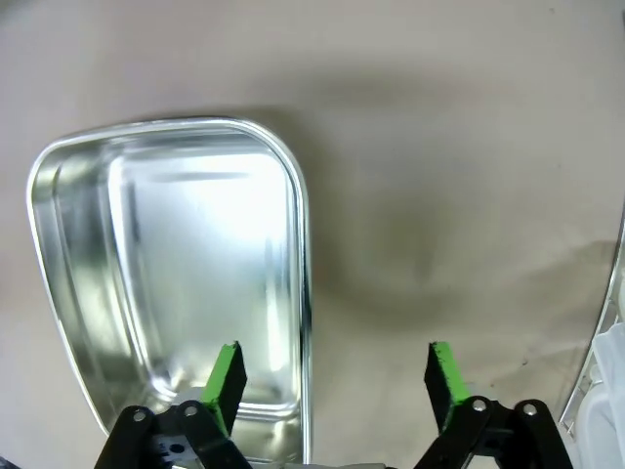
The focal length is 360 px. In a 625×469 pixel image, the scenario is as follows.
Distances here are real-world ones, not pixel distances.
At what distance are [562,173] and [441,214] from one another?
0.218 feet

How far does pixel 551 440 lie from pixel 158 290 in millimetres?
186

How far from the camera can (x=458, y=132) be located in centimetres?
14.4

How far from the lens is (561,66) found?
0.12 m

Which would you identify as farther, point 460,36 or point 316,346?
point 316,346

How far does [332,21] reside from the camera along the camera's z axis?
137mm

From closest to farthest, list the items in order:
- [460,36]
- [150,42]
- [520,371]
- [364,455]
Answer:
[460,36], [150,42], [520,371], [364,455]

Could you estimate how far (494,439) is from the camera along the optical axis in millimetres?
84

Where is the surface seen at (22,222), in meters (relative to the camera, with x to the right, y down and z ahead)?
(-0.213, -0.018, 0.207)

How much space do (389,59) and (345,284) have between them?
110 millimetres

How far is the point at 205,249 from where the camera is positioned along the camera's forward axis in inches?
7.07

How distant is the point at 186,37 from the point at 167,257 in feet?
0.37

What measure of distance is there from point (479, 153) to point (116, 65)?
0.629 ft

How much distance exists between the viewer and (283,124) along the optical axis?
157mm

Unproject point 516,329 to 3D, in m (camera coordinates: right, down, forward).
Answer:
(0.114, 0.046, 0.168)

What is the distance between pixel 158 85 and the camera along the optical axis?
0.524 feet

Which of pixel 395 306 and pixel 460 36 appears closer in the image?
pixel 460 36

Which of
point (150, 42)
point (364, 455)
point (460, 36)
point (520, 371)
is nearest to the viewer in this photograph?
point (460, 36)

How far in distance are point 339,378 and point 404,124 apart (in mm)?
142

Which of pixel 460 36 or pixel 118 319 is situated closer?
pixel 460 36

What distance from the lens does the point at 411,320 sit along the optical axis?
177 mm

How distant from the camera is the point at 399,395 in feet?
0.64

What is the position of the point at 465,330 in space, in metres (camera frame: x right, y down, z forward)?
(0.085, 0.045, 0.174)
